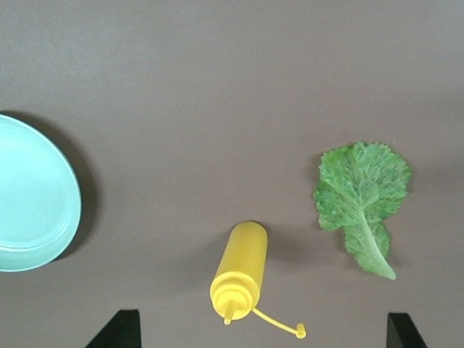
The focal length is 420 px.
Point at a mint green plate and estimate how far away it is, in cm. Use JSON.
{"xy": [5, 191], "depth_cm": 50.8}
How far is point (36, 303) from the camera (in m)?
0.56
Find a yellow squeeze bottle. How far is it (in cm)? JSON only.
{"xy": [241, 270], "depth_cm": 40.3}
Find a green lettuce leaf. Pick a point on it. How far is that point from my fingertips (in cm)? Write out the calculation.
Where the fingertips would meet: pixel (267, 322), depth ≈ 16.4 cm
Green lettuce leaf: pixel (362, 191), depth ≈ 49.5 cm
Forward = object depth − fingertip depth = 49.5 − 16.4 = 33.1 cm
Right of the fingertips ≈ 9.0 cm
Down from the fingertips ≈ -3.4 cm
Straight-line distance = √(forward² + right² + down²) = √(33.1² + 9.0² + (-3.4)²) = 34.5 cm
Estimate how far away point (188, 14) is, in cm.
46.0
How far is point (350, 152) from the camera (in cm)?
49.6
